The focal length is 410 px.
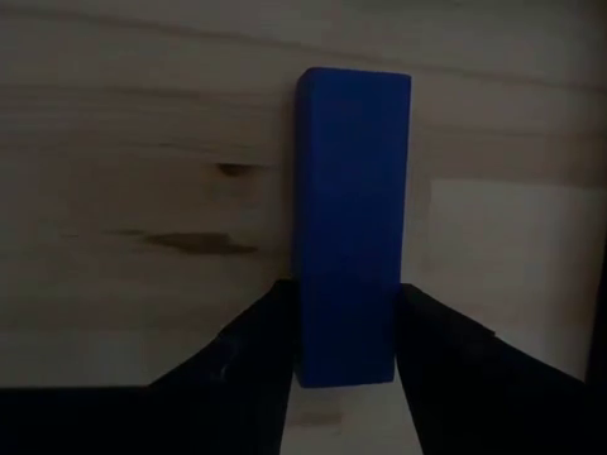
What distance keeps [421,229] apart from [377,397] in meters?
0.047

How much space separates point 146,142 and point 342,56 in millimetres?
47

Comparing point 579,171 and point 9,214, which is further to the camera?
point 579,171

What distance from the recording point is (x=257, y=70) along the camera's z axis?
0.292 feet

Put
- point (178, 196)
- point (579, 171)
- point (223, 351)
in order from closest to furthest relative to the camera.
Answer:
point (223, 351) < point (178, 196) < point (579, 171)

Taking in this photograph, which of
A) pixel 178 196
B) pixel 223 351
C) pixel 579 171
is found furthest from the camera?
pixel 579 171

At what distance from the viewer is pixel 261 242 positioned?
3.76 inches

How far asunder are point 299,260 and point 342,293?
1.3 centimetres

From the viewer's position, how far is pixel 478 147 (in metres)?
0.105

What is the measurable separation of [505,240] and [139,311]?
9.5 cm

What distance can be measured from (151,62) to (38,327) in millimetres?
60

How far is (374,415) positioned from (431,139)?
0.243 ft

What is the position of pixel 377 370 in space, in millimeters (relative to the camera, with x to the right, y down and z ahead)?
(18, 35, 99)

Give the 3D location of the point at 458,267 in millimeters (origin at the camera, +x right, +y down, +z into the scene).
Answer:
(41, 11, 110)

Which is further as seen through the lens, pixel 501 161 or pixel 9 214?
pixel 501 161

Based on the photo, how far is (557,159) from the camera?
0.368 ft

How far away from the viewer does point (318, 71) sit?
8.9 cm

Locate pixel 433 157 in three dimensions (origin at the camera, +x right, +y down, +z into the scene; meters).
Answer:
(0.032, -0.017, 0.103)

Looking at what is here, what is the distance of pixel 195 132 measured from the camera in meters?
0.088

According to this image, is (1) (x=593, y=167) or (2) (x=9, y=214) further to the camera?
(1) (x=593, y=167)

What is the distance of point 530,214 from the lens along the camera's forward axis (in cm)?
11.2

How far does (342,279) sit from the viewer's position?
0.316ft

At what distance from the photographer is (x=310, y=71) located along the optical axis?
8.9cm
